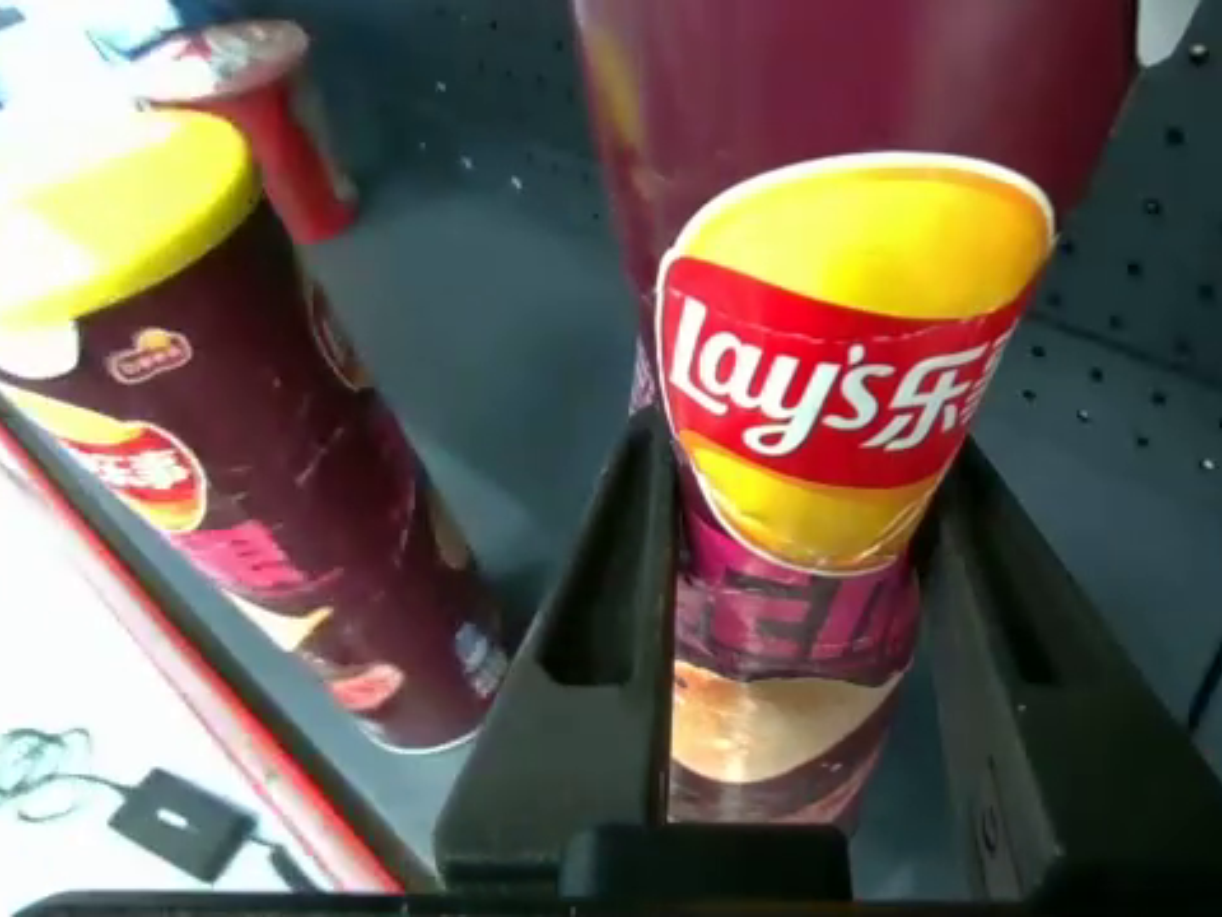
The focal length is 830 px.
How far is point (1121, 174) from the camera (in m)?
0.277
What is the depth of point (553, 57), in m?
0.434
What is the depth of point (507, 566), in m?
0.362
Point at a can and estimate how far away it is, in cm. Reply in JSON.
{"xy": [133, 304], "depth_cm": 15.9}
